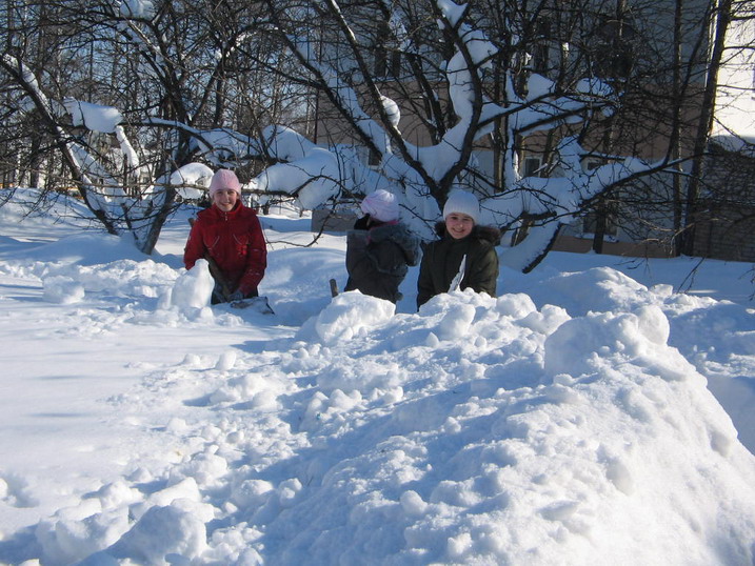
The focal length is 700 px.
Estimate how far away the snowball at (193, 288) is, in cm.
427.3
